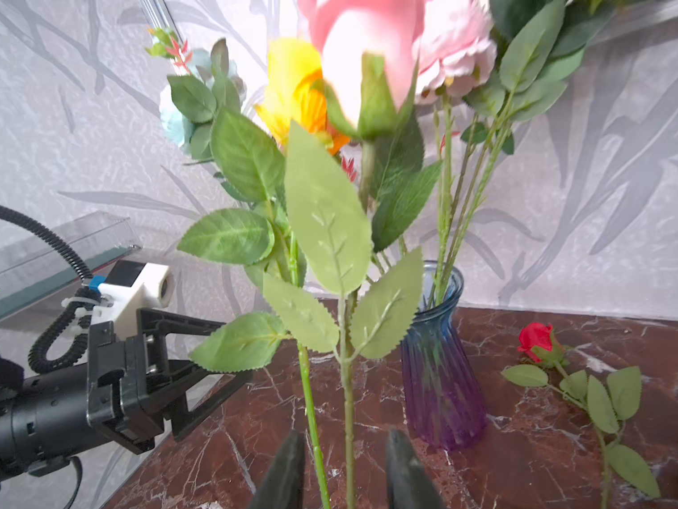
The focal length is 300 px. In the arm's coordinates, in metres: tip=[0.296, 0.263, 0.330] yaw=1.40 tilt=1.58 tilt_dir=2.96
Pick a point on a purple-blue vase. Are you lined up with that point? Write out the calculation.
Purple-blue vase: at (439, 371)
Spot straight below the gripper: below the picture
Error right in the picture ≈ 0.054 m
Error up in the picture ≈ 0.200 m
Picture right, in the arm's axes = (cos(yaw), sin(yaw)) = (cos(1.40), sin(1.40)) = (0.170, 0.985)
Picture up, in the arm's axes = (-sin(yaw), cos(yaw)) = (-0.985, 0.170)
Move = error right · picture right + error up · picture up = 0.054 · (0.170, 0.985) + 0.200 · (-0.985, 0.170) = (-0.188, 0.087) m
Goal = tip + move = (0.296, 0.263) + (-0.188, 0.087) = (0.108, 0.350) m
Length of the move = √((-0.188)² + 0.087²) = 0.207 m
Lined up (within 0.02 m)? 0.207 ≥ 0.02, so no
